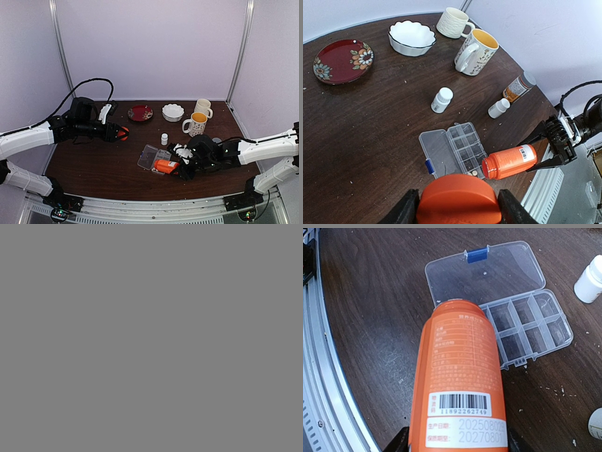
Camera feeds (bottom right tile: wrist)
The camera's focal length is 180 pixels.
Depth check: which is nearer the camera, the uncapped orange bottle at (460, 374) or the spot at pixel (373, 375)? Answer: The uncapped orange bottle at (460, 374)
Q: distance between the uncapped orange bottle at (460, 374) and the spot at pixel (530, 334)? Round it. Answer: 11 centimeters
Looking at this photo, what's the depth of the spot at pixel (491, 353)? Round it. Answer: 9 centimeters
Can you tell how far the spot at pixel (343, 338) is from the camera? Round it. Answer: 21 centimeters
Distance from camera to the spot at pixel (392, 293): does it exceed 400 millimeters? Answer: No
